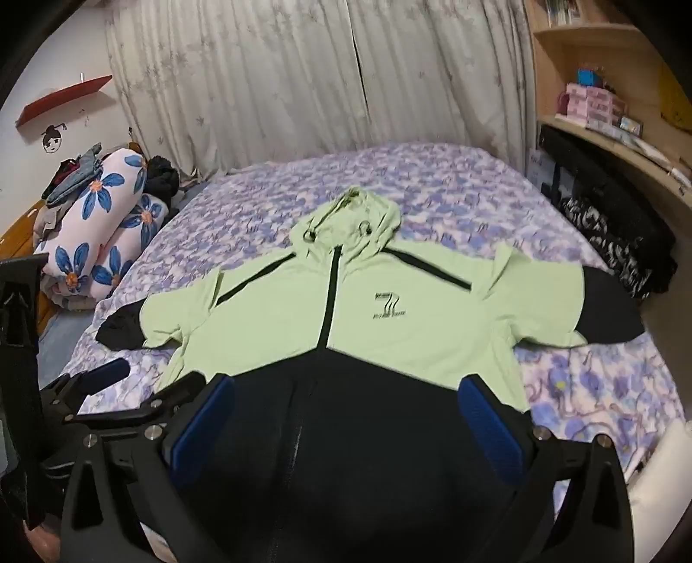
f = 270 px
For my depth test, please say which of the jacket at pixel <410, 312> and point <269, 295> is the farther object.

point <269, 295>

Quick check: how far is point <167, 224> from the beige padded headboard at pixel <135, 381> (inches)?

not in view

